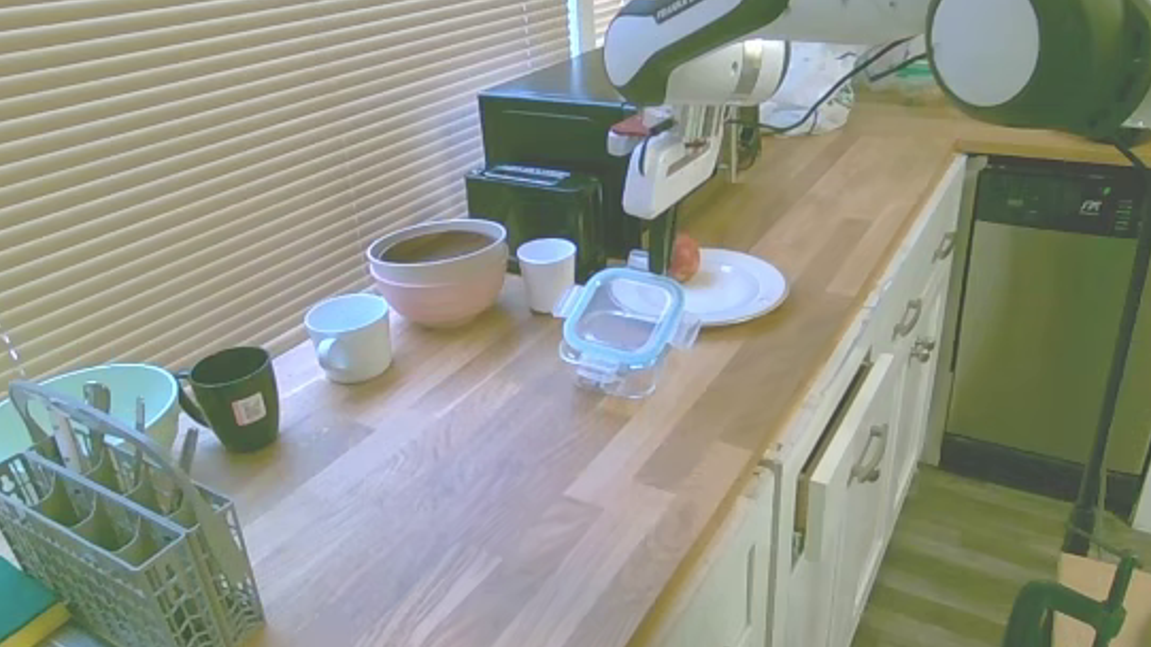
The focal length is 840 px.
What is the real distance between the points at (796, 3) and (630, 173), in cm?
30.5
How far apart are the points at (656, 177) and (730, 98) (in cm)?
11.5
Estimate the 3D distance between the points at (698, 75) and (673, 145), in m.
0.13
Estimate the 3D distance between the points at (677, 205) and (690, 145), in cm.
8.1
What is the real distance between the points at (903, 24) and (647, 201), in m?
0.35
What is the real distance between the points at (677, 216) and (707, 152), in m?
0.09
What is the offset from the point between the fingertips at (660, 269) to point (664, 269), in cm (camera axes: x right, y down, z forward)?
0.4, 0.1, -1.2
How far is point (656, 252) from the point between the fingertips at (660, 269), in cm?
2.8
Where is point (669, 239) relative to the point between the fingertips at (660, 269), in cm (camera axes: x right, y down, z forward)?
0.7, -3.3, -3.6
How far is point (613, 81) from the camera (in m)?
0.79
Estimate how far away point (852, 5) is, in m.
0.59
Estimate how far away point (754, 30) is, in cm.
64.4
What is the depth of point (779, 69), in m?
0.80
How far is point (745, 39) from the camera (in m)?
0.66
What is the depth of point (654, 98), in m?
0.78
